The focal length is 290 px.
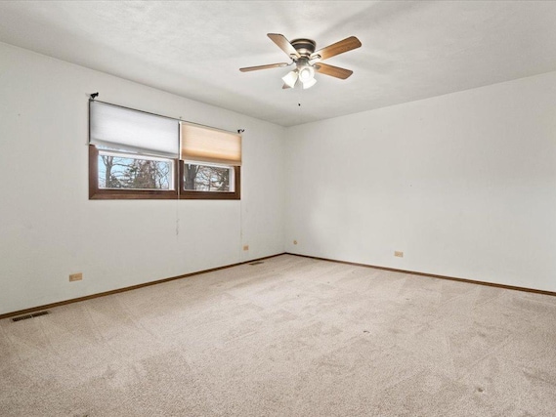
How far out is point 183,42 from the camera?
2.70m

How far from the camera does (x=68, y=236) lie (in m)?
3.11

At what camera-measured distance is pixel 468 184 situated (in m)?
4.11

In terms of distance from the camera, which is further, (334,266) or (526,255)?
(334,266)

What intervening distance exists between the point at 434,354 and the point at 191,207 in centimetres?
348

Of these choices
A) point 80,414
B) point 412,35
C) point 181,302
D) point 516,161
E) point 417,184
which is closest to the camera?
point 80,414

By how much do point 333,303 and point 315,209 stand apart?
8.84 ft

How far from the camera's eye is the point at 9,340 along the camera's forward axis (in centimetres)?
226

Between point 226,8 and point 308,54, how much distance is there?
2.79 feet

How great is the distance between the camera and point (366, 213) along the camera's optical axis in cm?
504

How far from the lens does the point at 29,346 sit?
2.19 metres

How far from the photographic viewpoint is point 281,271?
461cm

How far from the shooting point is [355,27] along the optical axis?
2523 millimetres

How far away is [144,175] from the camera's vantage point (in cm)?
387

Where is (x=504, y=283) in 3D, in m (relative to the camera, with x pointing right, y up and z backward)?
(2.94, -0.98, -3.87)

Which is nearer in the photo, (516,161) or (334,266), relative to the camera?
(516,161)

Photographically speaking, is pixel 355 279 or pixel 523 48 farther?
pixel 355 279

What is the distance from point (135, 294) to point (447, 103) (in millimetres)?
4965

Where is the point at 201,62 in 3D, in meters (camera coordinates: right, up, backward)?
(-0.85, 1.61, -3.12)

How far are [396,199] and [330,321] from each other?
274 cm

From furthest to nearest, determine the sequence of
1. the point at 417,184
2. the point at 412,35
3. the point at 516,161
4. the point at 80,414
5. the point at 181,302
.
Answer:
the point at 417,184 > the point at 516,161 > the point at 181,302 > the point at 412,35 > the point at 80,414

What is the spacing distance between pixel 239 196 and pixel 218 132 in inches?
46.1

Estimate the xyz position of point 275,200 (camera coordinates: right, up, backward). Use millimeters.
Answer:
(-72, 162, -5917)
